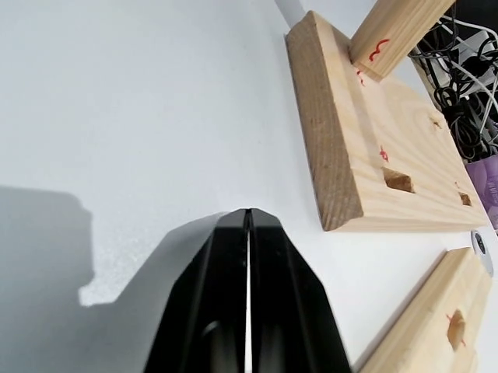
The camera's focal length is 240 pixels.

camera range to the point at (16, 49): 82 millimeters.
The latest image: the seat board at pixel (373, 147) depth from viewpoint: 148 millimeters.
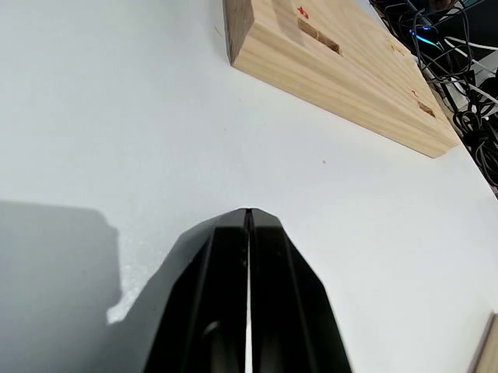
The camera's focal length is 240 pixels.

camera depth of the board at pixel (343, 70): 153 millimeters.
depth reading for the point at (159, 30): 121 millimeters.
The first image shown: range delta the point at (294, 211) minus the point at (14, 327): 72 millimeters.
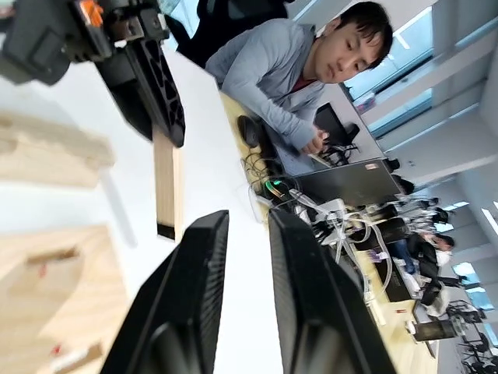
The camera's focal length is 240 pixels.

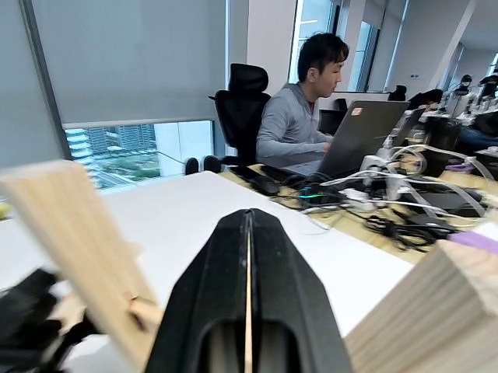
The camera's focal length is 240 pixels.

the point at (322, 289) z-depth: 62 millimeters.
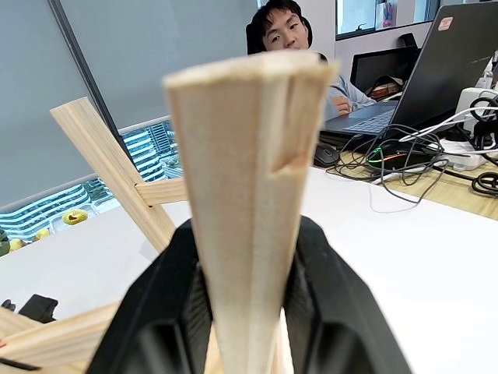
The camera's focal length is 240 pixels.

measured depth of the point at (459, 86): 547 millimeters.
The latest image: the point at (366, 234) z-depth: 335 millimeters.
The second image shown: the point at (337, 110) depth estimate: 180 millimeters.
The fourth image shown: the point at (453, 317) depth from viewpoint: 87 millimeters.
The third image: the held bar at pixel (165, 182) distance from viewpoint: 228 millimeters.
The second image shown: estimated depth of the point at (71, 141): 80 millimeters.
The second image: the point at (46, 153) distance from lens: 75 millimeters.
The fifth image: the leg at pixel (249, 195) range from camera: 55 millimeters.
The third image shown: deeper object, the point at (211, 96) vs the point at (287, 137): The point at (287, 137).
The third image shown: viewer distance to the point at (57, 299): 195 millimeters.
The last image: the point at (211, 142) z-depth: 51 millimeters.
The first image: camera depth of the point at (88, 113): 90 millimeters.
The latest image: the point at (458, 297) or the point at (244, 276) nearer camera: The point at (244, 276).
